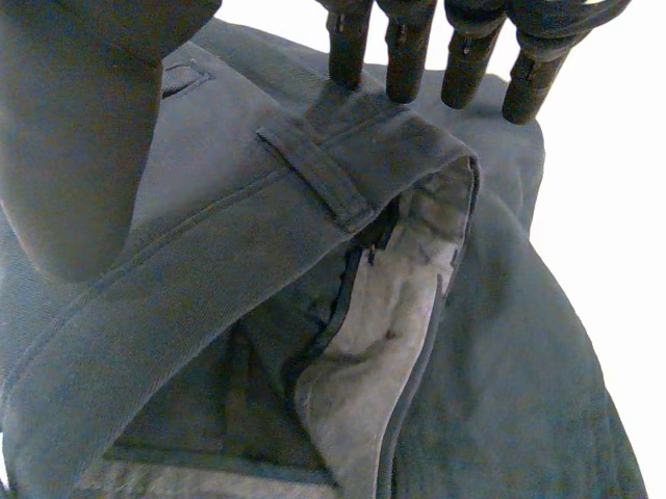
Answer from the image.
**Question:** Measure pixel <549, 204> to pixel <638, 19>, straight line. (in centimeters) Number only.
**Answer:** 31.5

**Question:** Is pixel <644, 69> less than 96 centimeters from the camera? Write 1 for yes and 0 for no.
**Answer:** 1

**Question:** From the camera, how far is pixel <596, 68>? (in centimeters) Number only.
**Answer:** 56.5

